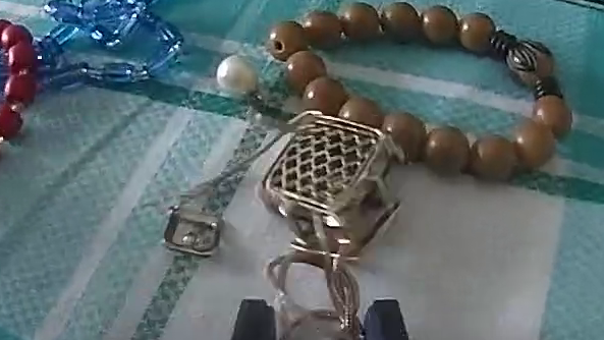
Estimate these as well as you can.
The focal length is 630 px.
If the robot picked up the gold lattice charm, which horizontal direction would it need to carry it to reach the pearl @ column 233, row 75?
left
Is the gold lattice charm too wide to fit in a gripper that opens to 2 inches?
No.
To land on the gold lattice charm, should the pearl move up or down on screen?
down
